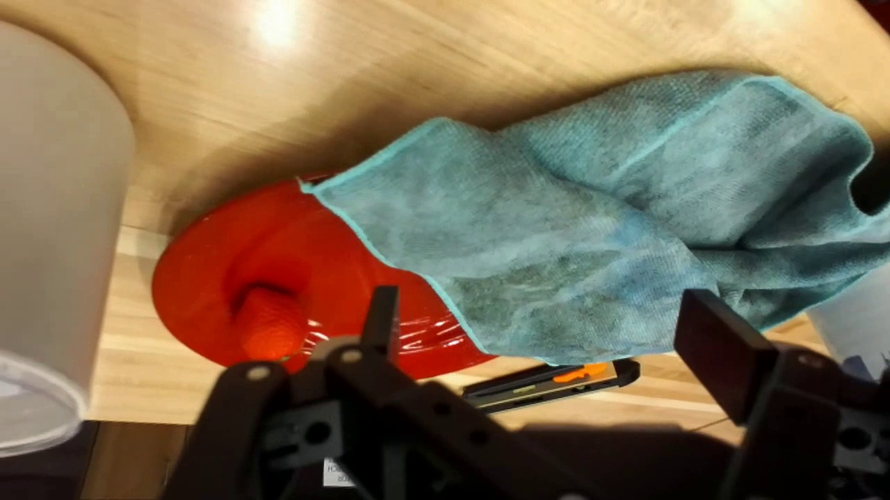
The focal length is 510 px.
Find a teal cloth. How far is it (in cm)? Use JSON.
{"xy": [665, 189], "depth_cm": 28.8}
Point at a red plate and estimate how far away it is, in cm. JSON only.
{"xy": [270, 244], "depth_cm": 27.9}
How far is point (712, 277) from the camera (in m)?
0.305
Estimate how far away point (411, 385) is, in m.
0.097
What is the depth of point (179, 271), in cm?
26.0
